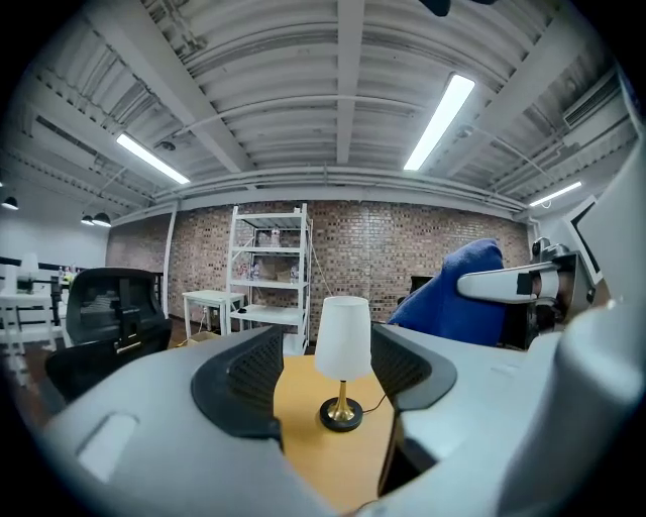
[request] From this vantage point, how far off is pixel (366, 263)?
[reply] 7.7 ft.
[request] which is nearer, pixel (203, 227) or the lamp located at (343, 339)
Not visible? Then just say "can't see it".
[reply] The lamp located at (343, 339) is in front.
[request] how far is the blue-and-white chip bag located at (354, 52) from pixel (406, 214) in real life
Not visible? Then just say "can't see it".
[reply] can't see it
